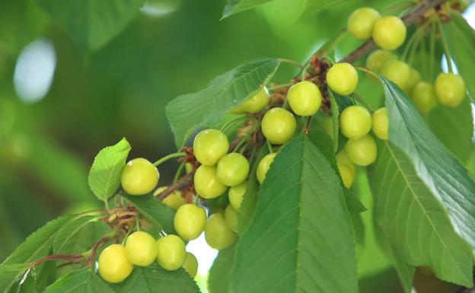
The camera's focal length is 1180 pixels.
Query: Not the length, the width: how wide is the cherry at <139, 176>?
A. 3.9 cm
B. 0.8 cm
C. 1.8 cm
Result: C
